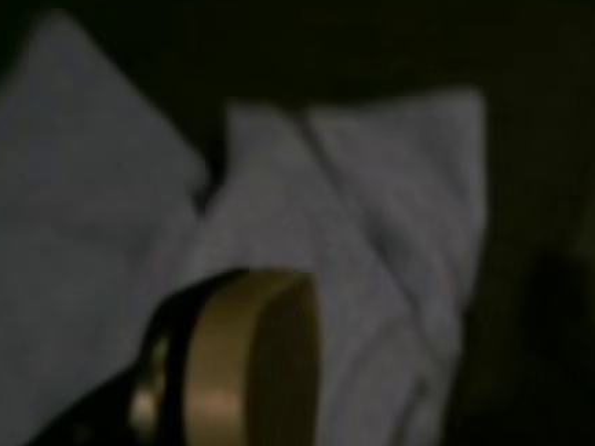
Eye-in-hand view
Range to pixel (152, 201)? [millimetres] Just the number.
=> 367
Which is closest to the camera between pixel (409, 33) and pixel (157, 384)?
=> pixel (157, 384)
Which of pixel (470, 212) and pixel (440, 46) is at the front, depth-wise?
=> pixel (470, 212)
